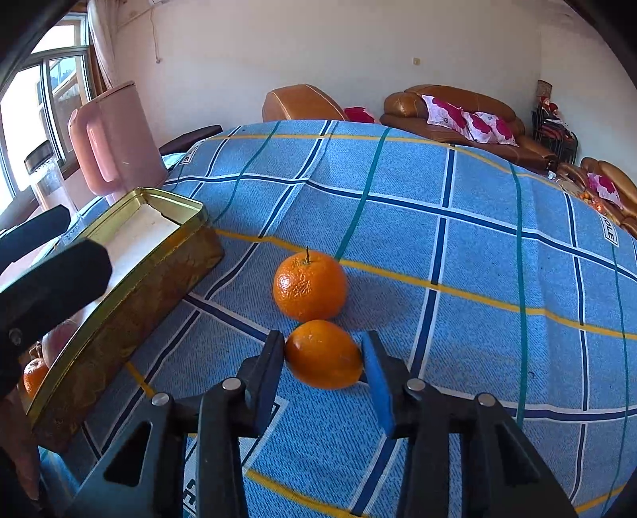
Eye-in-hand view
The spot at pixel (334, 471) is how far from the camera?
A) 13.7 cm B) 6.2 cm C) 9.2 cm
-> C) 9.2 cm
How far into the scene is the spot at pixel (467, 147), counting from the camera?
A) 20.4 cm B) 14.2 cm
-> A) 20.4 cm
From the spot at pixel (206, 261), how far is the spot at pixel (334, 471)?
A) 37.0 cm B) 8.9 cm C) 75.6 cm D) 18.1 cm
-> D) 18.1 cm
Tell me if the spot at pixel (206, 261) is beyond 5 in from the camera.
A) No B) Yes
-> B) Yes
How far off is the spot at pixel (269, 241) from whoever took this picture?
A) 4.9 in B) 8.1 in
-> B) 8.1 in
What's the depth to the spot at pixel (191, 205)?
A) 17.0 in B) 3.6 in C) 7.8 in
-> C) 7.8 in
